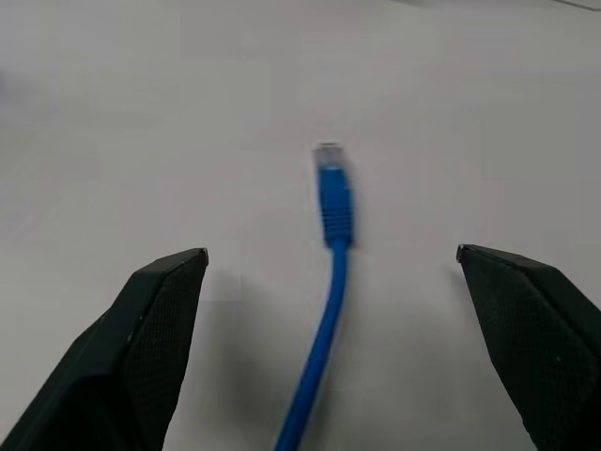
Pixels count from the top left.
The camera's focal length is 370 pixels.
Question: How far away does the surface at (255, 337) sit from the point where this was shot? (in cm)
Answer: 10.5 centimeters

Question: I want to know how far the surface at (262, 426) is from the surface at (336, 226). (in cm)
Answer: 6.3 centimeters

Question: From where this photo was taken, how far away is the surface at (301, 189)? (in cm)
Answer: 14.0 centimeters

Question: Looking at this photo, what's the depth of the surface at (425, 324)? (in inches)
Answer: 4.1 inches

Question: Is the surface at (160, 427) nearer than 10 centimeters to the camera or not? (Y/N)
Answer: Y

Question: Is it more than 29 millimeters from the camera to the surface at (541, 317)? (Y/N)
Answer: Y

